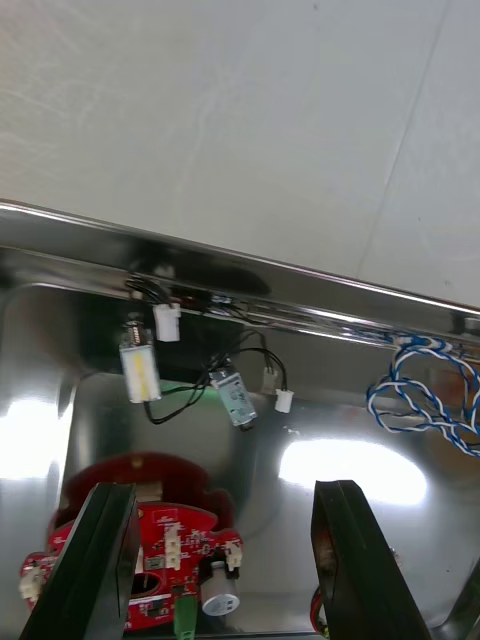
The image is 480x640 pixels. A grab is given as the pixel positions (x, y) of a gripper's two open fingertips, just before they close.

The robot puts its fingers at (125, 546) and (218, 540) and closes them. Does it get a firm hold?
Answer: Yes

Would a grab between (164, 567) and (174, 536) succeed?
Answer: No

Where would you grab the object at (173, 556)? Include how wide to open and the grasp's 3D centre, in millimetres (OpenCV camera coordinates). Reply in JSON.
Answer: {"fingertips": [[138, 544], [208, 535]], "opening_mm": 28, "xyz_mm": [-23, 94, 160]}

